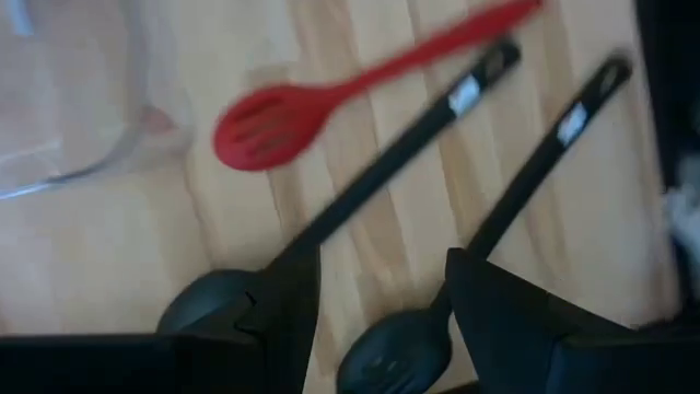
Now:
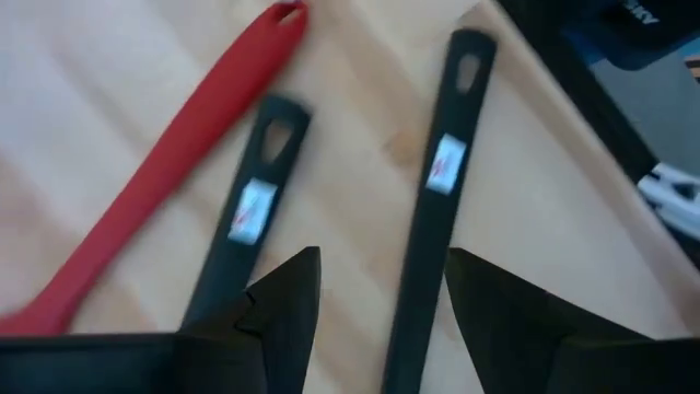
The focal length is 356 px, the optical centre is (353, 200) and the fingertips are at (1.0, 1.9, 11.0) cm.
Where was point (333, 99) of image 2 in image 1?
[527, 57]
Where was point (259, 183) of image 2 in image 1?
[473, 79]
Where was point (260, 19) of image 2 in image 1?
out of view
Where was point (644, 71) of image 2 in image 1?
out of view
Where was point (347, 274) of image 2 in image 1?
[487, 157]
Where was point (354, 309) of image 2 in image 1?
[482, 179]
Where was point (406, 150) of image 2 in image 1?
[551, 106]
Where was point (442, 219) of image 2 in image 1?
[549, 158]
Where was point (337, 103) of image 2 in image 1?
[528, 62]
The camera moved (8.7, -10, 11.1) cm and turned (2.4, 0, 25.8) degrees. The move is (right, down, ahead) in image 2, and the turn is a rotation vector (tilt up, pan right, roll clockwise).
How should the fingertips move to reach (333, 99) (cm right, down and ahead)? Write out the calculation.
Same point in image 1: (527, 57)
Lens distortion: small
Without the rotation = (527, 57) rotated by (-2.4, 0, -25.8) degrees = (449, 14)
Parallax in x = 449 - 333 = 116 px
Pixels from centre = 449 - 353 = 96 px
Depth = (focal length * move right - pixels from centre * move ahead) / parallax = (356 * 8.7 - 96 * 11.1) / 116 = (3097.2 - 1065.6) / 116 = 2031.6 / 116 = 17.5 cm
Right of the camera = (x - centre x) * depth / focal length = (333 - 353) * 17.5 / 356 = -1.0 cm
Down from the camera = (y - centre y) * depth / focal length = (99 - 200) * 17.5 / 356 = -5.0 cm
Offset = (right, down, depth) - fingertips = (-1.0, -5.0, 17.5) - (1.0, 1.9, 11.0) = (-2.0, -6.9, 6.5) cm
Between the fingers? no
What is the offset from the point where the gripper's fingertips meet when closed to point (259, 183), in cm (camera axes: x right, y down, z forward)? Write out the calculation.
Same point in image 1: (473, 79)
Lens distortion: small
Without the rotation = (473, 79) rotated by (-2.4, 0, -25.8) degrees = (411, 56)
Parallax in x = 411 - 259 = 152 px
Pixels from centre = 411 - 353 = 58 px
Depth = (focal length * move right - pixels from centre * move ahead) / parallax = (356 * 8.7 - 58 * 11.1) / 152 = (3097.2 - 643.8) / 152 = 2453.4 / 152 = 16.1 cm
Right of the camera = (x - centre x) * depth / focal length = (259 - 353) * 16.1 / 356 = -4.3 cm
Down from the camera = (y - centre y) * depth / focal length = (183 - 200) * 16.1 / 356 = -0.8 cm
Offset = (right, down, depth) - fingertips = (-4.3, -0.8, 16.1) - (1.0, 1.9, 11.0) = (-5.3, -2.7, 5.1) cm
Between the fingers? no
